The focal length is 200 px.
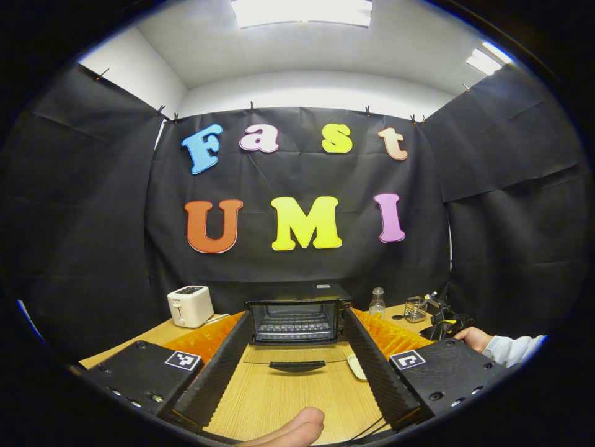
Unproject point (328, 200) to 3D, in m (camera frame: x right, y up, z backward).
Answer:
(0.157, 0.133, -0.980)

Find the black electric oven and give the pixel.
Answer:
(298, 310)

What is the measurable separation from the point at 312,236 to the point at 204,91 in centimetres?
167.0

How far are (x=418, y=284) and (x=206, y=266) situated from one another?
1.090 metres

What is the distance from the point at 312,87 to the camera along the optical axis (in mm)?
1262

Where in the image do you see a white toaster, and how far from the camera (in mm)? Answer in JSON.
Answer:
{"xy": [189, 306], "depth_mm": 566}

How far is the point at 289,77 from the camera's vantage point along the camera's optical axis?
4.227 ft

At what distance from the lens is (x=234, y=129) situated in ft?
3.155

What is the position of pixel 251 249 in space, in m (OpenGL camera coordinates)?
(-0.213, -0.138, -0.889)

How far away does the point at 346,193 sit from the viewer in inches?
39.06

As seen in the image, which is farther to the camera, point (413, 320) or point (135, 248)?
point (135, 248)

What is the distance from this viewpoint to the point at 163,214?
82.2 cm

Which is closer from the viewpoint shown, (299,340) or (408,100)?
(299,340)

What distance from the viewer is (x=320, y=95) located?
1.239 meters

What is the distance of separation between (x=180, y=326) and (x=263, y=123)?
1197 millimetres

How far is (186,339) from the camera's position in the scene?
0.083 m

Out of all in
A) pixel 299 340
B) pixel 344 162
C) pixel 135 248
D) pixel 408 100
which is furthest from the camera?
pixel 408 100

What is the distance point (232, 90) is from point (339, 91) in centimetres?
87.7

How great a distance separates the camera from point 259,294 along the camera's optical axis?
0.594m
